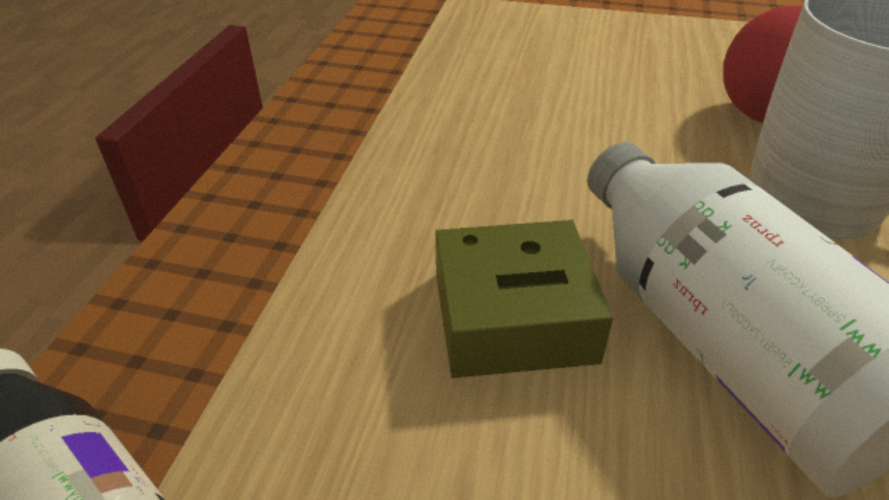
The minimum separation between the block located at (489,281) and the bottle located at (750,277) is 12 mm.
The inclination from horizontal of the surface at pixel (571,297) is 0°.
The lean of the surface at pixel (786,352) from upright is 34°.
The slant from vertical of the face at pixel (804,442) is 2°.
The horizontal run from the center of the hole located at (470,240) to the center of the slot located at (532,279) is 35 mm.
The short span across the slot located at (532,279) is 8 mm.
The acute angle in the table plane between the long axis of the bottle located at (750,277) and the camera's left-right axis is 65°.
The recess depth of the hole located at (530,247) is 5 mm.
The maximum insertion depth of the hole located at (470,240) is 3 mm.
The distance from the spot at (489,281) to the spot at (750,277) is 97 mm.
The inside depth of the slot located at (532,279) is 7 mm.
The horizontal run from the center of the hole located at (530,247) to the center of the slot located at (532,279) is 20 mm.
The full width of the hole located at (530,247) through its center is 9 mm.
